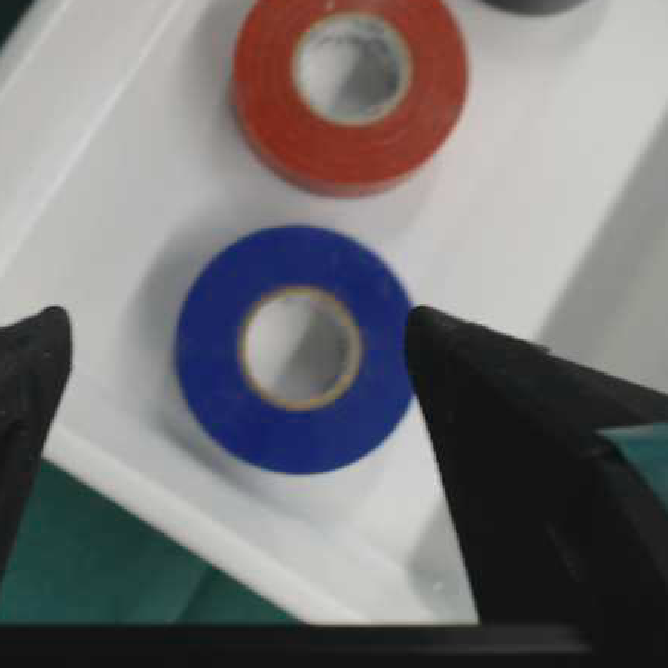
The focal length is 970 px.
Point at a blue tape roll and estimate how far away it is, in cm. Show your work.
Position in the image: (275, 437)
Opposite edges: (289, 226), (297, 472)
Size in the image = √((297 − 289)² + (472 − 226)²) = 246 px
Actual size ≈ 7.4 cm
Depth = focal length × actual size ÷ size in the image = 970 × 7.4 ÷ 246 = 29.2 cm
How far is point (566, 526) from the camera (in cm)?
10.4
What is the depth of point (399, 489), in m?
0.31
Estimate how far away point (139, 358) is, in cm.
31.0
